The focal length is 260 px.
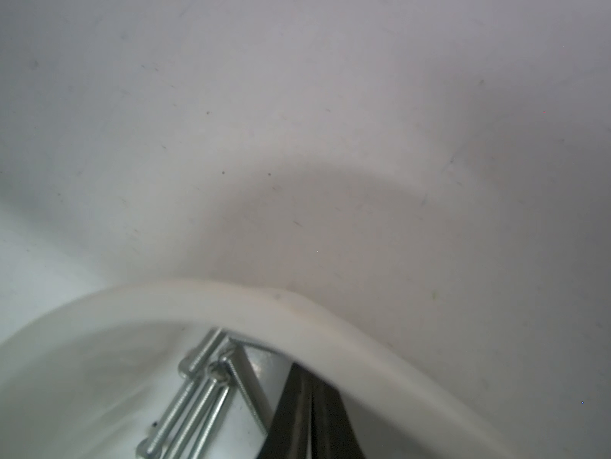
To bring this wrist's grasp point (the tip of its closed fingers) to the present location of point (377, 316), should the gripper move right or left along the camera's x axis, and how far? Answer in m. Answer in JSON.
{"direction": "right", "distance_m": 0.027}

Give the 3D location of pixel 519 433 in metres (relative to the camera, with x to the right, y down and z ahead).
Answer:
(0.076, 0.068, 0.092)

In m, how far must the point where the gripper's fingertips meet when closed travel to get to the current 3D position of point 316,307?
0.023

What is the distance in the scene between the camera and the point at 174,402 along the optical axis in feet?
0.332

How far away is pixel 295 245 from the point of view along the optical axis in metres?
0.100

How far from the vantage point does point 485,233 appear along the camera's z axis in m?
0.095

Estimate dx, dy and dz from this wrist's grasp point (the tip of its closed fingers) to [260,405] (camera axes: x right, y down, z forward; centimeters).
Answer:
(-1.7, 1.2, 0.3)

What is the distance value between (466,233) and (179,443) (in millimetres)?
134

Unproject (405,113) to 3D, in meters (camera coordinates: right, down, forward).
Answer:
(0.039, -0.042, 0.099)

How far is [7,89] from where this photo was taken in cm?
11.1

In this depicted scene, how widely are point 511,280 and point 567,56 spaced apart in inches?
3.16

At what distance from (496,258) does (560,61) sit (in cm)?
7.2

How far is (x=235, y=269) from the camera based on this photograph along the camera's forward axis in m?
0.101

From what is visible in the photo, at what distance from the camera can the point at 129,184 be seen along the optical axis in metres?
0.105

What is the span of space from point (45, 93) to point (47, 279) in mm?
75

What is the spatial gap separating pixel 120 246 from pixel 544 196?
16.4 cm

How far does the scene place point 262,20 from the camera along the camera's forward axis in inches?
4.12

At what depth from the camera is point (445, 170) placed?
9.7 centimetres

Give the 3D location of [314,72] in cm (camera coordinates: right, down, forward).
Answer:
(0.4, -5.8, 10.2)

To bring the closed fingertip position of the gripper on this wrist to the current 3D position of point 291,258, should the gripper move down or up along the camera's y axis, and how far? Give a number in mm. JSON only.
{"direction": "up", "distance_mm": 40}

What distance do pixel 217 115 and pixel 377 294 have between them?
92 mm

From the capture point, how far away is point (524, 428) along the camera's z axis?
0.092 m
